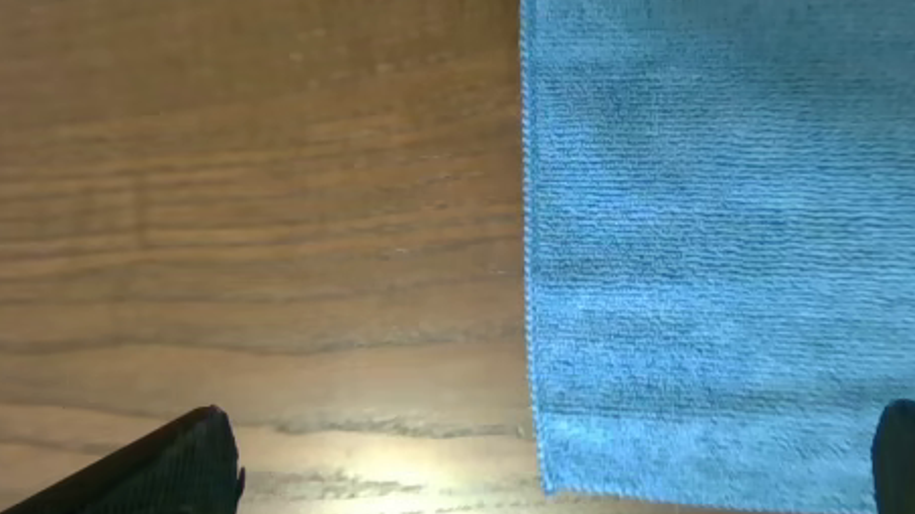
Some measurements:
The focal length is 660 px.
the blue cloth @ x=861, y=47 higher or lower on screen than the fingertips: Higher
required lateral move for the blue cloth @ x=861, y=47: Right
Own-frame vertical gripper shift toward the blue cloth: Up
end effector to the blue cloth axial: 11.6 cm
